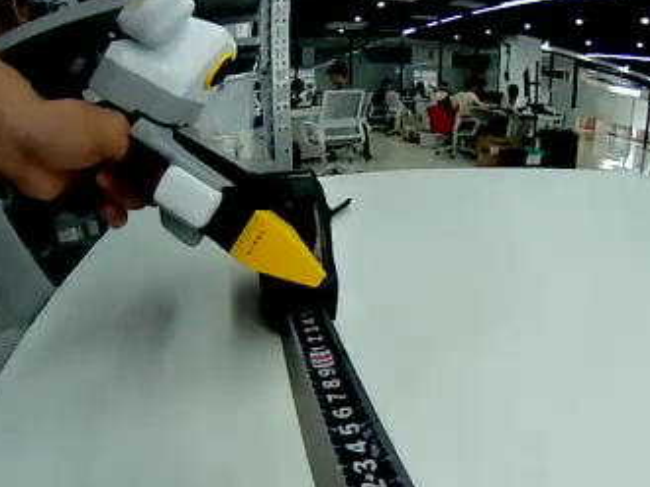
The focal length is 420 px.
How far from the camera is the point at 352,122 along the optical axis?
3769mm

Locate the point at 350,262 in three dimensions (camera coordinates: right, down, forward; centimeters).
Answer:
(2.1, 1.5, 33.7)

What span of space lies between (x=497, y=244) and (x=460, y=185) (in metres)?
0.236

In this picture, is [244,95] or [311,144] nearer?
[244,95]

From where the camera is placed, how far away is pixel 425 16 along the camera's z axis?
5485mm

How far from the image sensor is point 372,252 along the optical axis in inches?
13.84

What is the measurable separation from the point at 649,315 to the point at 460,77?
618.6cm

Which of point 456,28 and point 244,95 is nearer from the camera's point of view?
point 244,95

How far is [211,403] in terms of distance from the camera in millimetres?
191

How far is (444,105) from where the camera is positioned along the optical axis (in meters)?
4.808

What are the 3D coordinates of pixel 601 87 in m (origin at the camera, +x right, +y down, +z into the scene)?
(3.837, -2.510, 4.811)

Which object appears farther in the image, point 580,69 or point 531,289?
point 580,69

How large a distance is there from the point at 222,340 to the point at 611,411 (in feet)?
0.722

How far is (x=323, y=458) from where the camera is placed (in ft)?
0.460

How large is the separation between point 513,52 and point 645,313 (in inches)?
248.56

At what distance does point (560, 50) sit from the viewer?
202.50 inches

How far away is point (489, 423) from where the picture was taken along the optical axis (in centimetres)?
16.0

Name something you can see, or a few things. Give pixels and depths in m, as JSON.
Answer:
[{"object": "blade", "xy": [340, 411], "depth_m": 0.152}]
